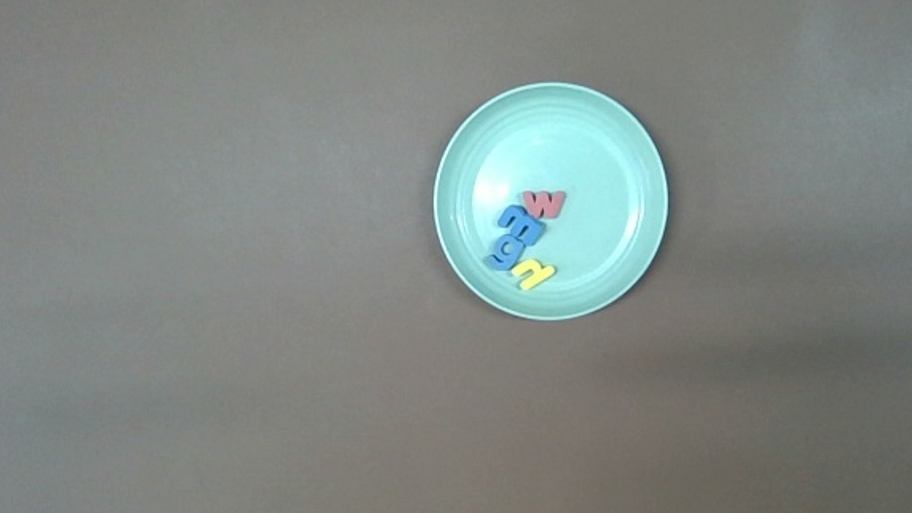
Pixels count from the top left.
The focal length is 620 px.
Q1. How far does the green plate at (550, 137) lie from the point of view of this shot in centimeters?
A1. 53.5

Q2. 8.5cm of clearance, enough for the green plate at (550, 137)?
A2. nope

